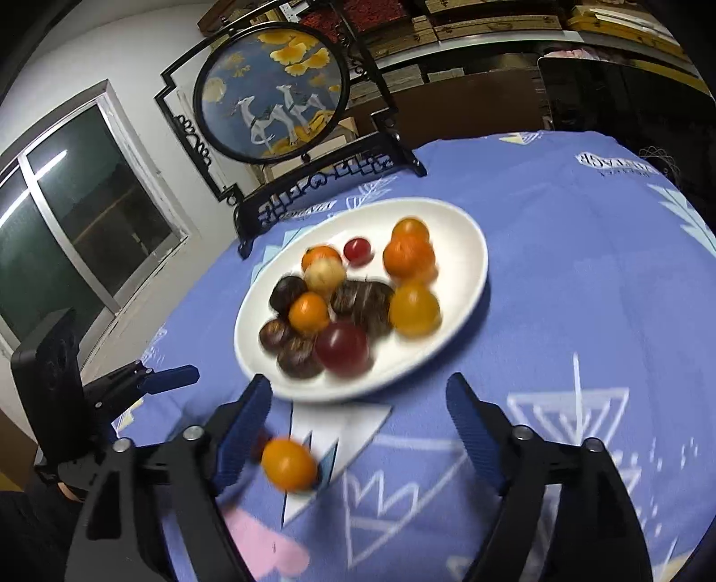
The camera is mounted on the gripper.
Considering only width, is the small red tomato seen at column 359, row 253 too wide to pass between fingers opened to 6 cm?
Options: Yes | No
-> No
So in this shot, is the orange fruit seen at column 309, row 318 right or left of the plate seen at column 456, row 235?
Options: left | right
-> left
